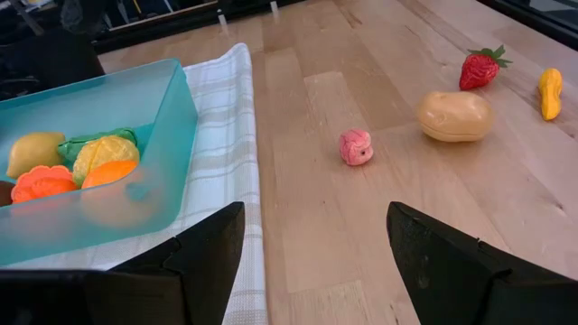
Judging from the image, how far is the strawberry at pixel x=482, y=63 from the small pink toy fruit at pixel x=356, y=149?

6.1 in

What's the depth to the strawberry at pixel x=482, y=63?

10.7 in

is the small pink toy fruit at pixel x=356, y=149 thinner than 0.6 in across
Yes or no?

no

